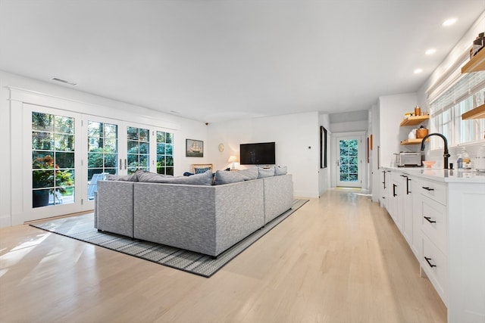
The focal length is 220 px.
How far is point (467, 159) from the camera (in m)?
2.29
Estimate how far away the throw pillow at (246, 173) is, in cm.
307.7
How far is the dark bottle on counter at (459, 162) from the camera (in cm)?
244.3
